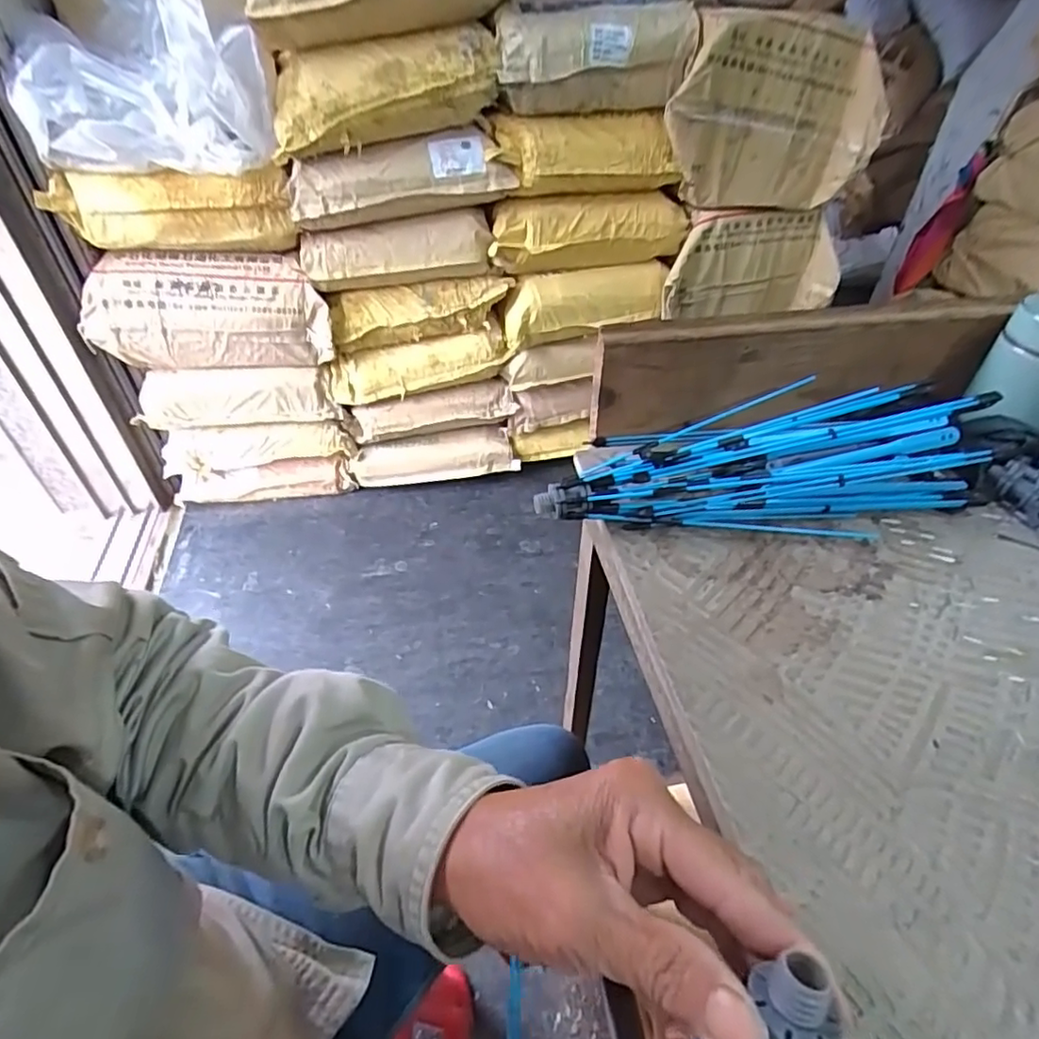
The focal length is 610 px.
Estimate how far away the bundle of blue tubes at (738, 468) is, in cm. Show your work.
Endpoints: (583, 470), (972, 497)
Real size ~ 27.9 cm
Size in pixels = sqrt((972 - 583)**2 + (497 - 470)**2) = 390 px
Depth = focal length * real size / size in pixels = 610 * 27.9 / 390 = 43.6 cm
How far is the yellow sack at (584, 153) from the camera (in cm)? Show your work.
Endpoints: (487, 153), (672, 150)
Real size ~ 36.2 cm
Size in pixels = sqrt((672 - 487)**2 + (153 - 150)**2) = 185 px
Depth = focal length * real size / size in pixels = 610 * 36.2 / 185 = 119.4 cm
